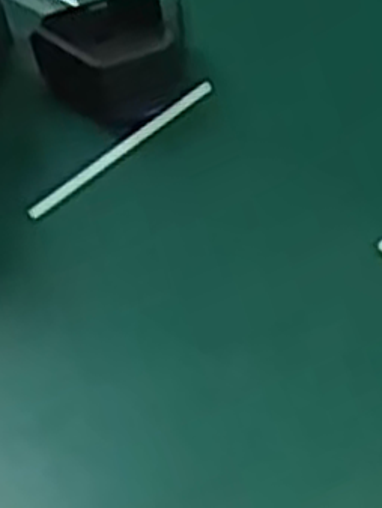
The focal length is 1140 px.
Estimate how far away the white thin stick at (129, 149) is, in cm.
28.0
